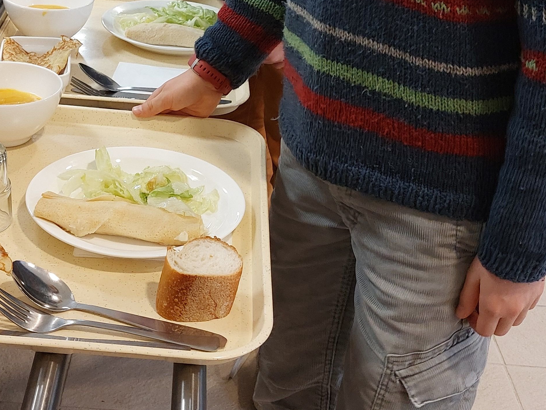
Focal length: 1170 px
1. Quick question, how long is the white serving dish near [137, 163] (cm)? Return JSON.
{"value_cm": 22.4}
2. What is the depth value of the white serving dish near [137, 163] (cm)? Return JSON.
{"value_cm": 126.4}
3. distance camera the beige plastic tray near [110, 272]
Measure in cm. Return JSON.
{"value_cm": 108.4}
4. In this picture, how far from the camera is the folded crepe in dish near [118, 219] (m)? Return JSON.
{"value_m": 1.118}
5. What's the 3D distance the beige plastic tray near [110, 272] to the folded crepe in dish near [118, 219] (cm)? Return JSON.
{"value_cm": 5.8}
